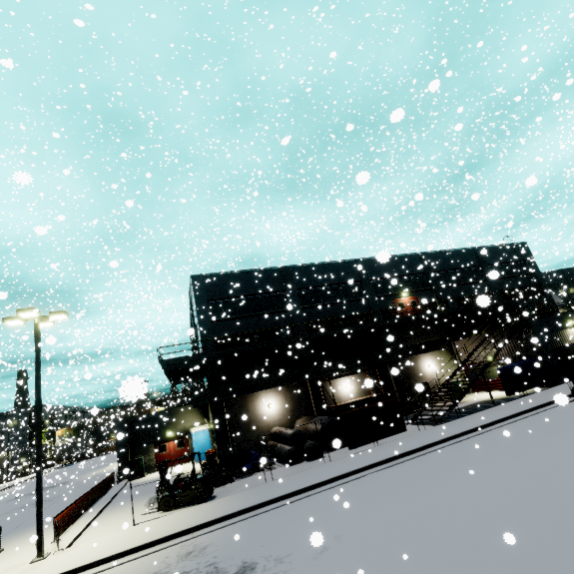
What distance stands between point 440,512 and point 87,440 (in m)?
90.5

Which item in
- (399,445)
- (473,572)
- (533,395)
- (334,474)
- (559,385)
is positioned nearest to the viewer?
(473,572)

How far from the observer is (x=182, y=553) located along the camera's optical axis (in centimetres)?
1024

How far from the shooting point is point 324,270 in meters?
31.1

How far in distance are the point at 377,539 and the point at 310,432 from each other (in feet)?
43.3

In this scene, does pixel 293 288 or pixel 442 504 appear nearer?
pixel 442 504

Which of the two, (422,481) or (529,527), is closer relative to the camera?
(529,527)

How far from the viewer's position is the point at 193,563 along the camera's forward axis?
30.7ft

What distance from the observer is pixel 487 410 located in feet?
65.5

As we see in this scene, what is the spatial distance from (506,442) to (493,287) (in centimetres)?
2723

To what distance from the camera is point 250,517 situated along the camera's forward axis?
471 inches

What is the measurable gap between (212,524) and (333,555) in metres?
6.03

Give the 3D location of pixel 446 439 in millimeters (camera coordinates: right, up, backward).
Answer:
(8046, -7738, -15817)

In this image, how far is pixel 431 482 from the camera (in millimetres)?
11280

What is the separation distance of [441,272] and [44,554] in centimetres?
3716

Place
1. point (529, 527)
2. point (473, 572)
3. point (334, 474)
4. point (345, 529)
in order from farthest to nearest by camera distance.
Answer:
point (334, 474) > point (345, 529) > point (529, 527) > point (473, 572)

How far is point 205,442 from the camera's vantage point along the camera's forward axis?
28.1 m

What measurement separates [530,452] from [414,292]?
22.2m

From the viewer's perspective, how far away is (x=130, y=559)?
1058cm

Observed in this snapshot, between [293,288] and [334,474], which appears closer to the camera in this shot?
[334,474]

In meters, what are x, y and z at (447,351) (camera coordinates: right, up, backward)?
(15.99, -6.55, -31.58)

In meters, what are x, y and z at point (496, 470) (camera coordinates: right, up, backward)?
(7.37, -6.49, -11.00)

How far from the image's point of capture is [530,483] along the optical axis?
9.44 meters
